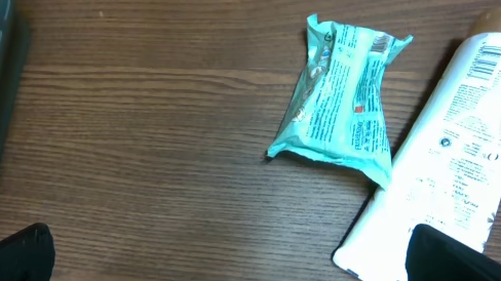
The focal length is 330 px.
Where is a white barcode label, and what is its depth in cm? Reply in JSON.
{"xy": [489, 53], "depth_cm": 21.5}
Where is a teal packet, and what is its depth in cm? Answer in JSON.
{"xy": [332, 130], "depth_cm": 21.9}
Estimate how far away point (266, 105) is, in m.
0.260
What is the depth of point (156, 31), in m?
0.292
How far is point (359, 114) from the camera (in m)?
0.222
